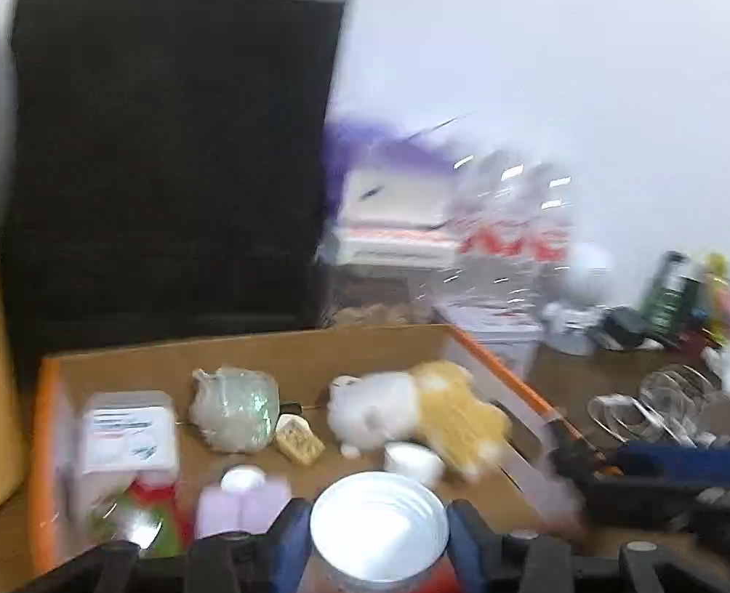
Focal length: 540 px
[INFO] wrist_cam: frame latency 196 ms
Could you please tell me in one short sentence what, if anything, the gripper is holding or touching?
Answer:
The gripper is holding an object with a round white top.
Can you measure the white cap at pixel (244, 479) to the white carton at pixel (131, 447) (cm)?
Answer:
around 7.3 cm
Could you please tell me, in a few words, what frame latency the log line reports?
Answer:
196 ms
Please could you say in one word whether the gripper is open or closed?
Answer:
Closed
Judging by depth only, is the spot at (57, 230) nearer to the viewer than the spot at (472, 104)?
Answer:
yes
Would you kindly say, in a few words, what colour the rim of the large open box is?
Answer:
Mostly orange
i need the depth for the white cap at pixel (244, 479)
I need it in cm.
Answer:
around 29.1 cm
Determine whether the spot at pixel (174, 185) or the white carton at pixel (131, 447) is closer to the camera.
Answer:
the white carton
